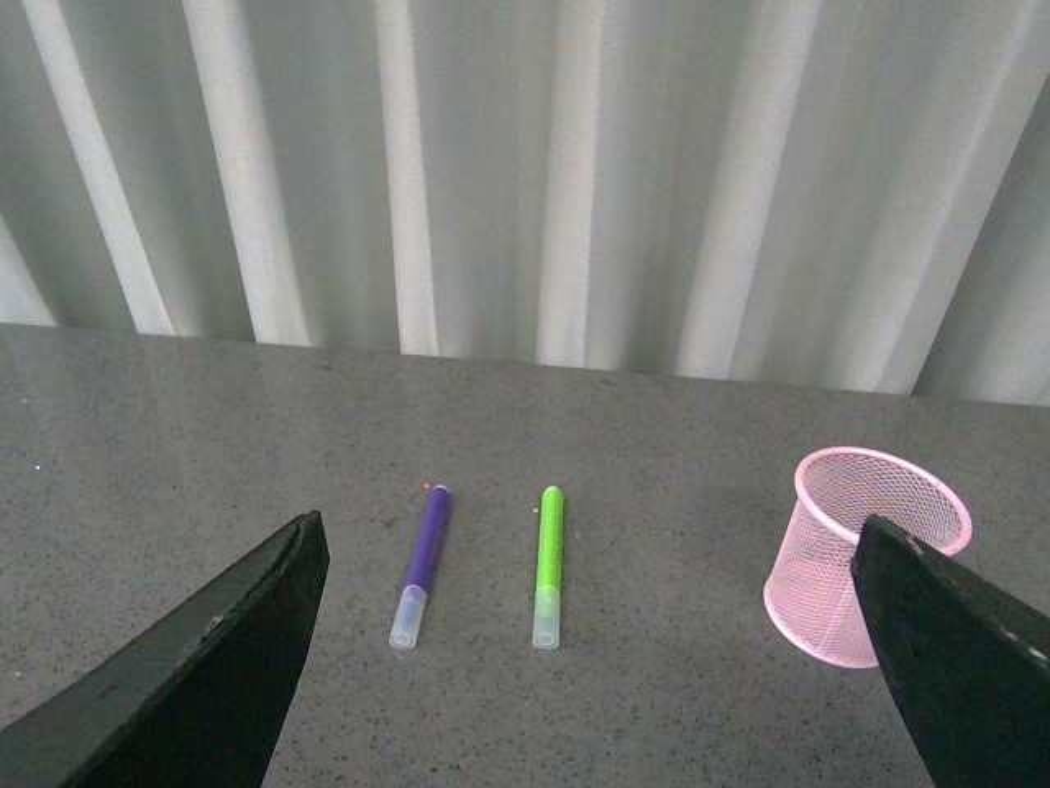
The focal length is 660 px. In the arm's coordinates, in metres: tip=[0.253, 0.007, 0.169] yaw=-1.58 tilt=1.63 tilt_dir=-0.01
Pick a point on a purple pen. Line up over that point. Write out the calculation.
Purple pen: pixel (424, 558)
Going straight down, the gripper lands: below the image
Error right in the image ≈ -0.068 m
Error up in the image ≈ 0.256 m
Image right, in the arm's axes = (cos(yaw), sin(yaw)) = (cos(-1.58), sin(-1.58)) = (-0.009, -1.000)
Image up, in the arm's axes = (-sin(yaw), cos(yaw)) = (1.000, -0.009)
Move = error right × image right + error up × image up = -0.068 × (-0.009, -1.000) + 0.256 × (1.000, -0.009) = (0.257, 0.066) m
Goal = tip + move = (0.253, 0.007) + (0.257, 0.066) = (0.510, 0.073) m
Distance to move = √(0.257² + 0.066²) = 0.265 m
Lined up before moving (within 0.02 m)? 0.265 ≥ 0.02, so no
